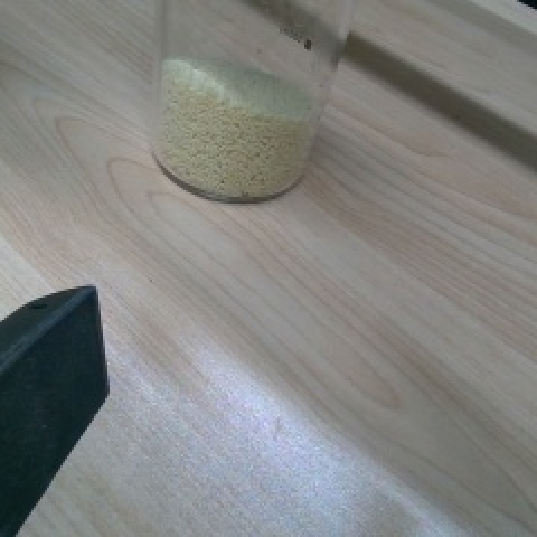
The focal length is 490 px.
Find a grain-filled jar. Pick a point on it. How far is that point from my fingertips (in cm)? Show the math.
Where the fingertips would meet: pixel (333, 305), depth ≈ 11.2 cm
Grain-filled jar: pixel (247, 50), depth ≈ 13.2 cm
Forward = object depth - fingertip depth = 13.2 - 11.2 = 2.0 cm
Right of the fingertips ≈ -2.2 cm
Down from the fingertips ≈ -6.8 cm
Total distance = √(forward² + right² + down²) = √(2.0² + (-2.2)² + (-6.8)²) = 7.4 cm
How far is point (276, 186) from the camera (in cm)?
16.9
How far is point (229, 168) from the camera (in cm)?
15.7
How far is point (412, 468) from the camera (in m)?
0.120
